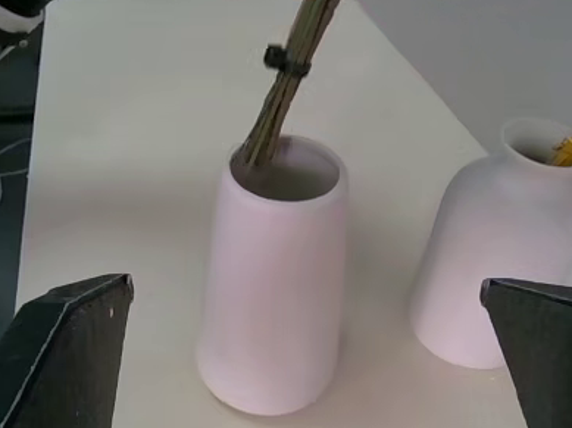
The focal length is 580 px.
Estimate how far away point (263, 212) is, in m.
0.235
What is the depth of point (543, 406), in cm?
8.5
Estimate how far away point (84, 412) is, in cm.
7.8
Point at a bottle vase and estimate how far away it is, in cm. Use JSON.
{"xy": [496, 250], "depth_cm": 27.3}
